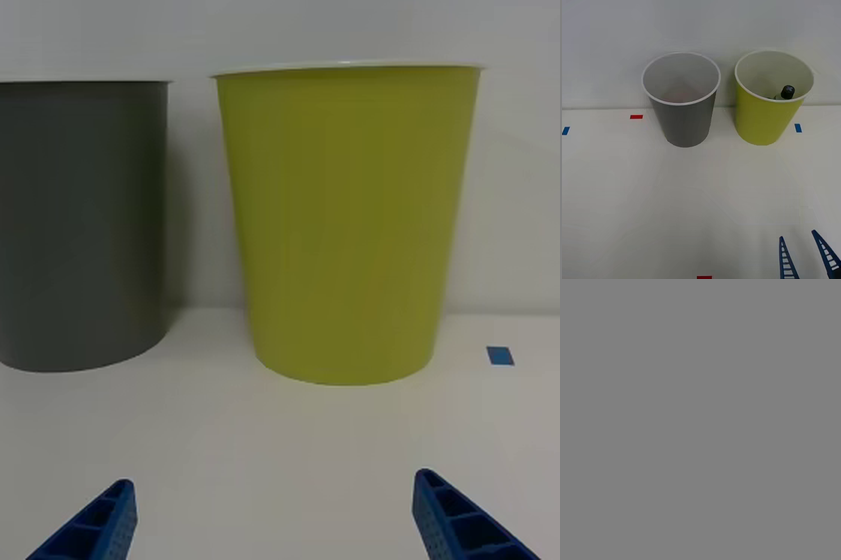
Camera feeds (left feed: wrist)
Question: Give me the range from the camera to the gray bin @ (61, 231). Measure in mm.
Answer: about 449 mm

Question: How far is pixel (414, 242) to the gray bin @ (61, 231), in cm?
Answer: about 26.4 cm

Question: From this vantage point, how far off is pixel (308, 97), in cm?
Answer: about 38.6 cm

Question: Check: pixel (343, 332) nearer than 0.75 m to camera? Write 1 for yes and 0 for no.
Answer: 1

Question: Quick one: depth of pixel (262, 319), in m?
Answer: about 0.482 m

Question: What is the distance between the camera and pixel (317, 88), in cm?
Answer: about 38.3 cm

